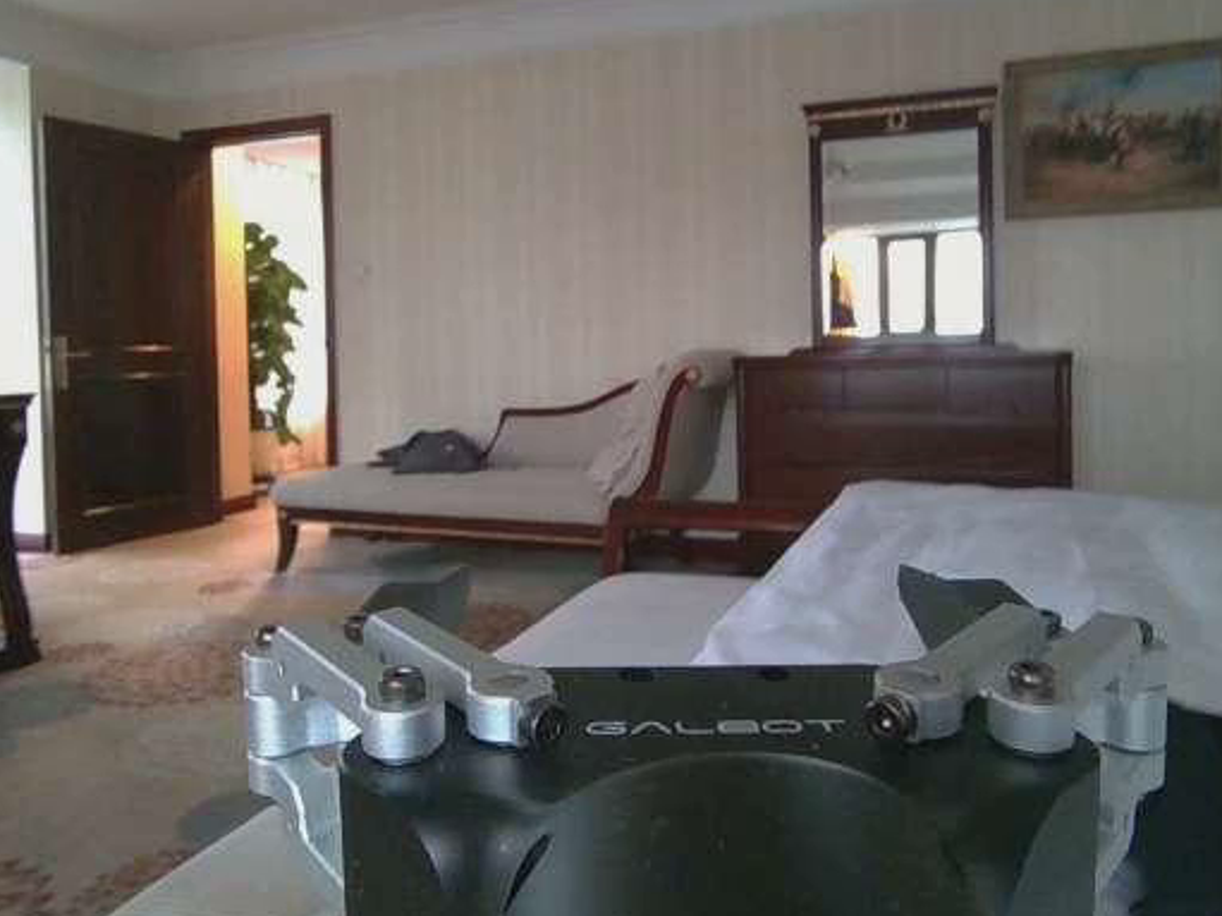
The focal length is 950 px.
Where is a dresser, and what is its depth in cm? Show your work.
Location: (948, 414)
Edge pixels: (740, 429), (1070, 419)
Span in pixels = sqrt((1070 - 740)^2 + (429 - 419)^2) = 330 px
Actual span: about 113.2 cm
Depth = focal length * actual span / span in pixels = 950 * 113.2 / 330 = 325.9 cm
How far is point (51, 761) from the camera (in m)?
2.114
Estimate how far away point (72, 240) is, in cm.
427.8
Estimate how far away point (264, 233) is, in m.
5.161
